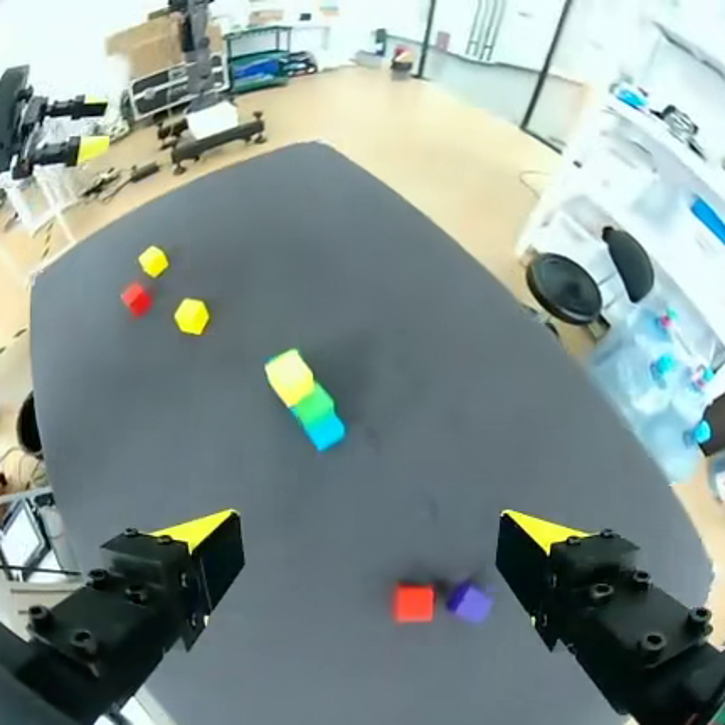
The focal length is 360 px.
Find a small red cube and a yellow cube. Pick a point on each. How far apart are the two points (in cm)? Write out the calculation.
Small red cube: pixel (414, 601), depth ≈ 27.8 cm
Yellow cube: pixel (291, 379), depth ≈ 29.4 cm
Difference in the image plane ≈ 22.5 cm
Depth difference = 29.4 − 27.8 = 1.6 cm
Total distance = √(difference in the image plane² + depth difference²) = √(22.5² + 1.6²) = 22.6 cm
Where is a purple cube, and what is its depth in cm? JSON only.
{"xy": [470, 604], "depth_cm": 28.0}
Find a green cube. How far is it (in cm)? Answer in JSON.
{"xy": [317, 404], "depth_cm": 31.8}
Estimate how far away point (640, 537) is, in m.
0.35
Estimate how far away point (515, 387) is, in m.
0.42
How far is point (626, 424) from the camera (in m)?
0.42
